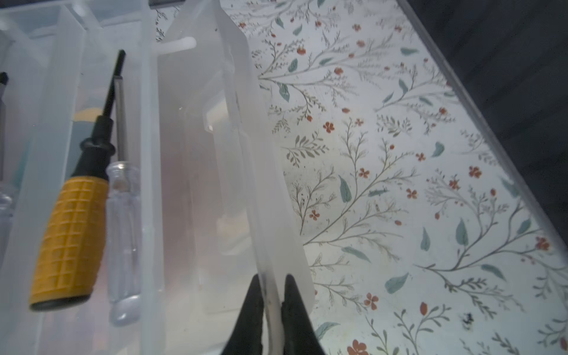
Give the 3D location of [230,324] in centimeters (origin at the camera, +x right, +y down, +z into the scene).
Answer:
(-3.7, 12.1, 17.0)

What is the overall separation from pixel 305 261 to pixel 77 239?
19.5 centimetres

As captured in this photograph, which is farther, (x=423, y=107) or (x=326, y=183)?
(x=423, y=107)

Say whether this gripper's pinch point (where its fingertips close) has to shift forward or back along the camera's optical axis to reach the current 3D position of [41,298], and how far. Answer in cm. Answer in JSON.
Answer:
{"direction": "back", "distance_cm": 1.9}

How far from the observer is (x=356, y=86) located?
0.319 m

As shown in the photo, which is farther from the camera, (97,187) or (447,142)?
(447,142)

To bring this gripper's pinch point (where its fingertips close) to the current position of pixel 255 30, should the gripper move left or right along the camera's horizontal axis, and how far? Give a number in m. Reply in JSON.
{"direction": "left", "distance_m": 0.033}

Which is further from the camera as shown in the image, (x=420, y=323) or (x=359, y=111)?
(x=359, y=111)

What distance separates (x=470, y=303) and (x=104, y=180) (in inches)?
13.39

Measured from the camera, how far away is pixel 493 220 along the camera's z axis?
24.1cm

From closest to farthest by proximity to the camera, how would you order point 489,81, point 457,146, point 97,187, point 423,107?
point 97,187 < point 457,146 < point 423,107 < point 489,81

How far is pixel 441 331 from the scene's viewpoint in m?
0.205

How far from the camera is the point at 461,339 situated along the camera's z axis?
0.202 meters

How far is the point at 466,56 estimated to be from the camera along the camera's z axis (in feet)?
1.160

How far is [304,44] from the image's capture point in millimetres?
354

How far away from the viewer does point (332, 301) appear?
0.710 ft

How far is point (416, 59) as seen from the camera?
1.103ft

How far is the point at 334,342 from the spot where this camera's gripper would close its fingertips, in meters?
0.168

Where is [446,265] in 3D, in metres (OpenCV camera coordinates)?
(0.197, 0.098, 0.226)

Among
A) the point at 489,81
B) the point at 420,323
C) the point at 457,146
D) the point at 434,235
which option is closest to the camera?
the point at 420,323

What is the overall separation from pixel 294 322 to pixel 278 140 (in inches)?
9.41

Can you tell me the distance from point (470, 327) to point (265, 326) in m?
0.259

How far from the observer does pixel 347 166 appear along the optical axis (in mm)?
271

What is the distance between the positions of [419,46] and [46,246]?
1.631ft

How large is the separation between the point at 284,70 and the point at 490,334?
1.301ft

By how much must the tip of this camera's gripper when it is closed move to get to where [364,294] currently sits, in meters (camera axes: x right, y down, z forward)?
(0.101, 0.074, 0.123)

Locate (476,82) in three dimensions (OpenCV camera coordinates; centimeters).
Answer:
(35.3, -14.8, 34.6)
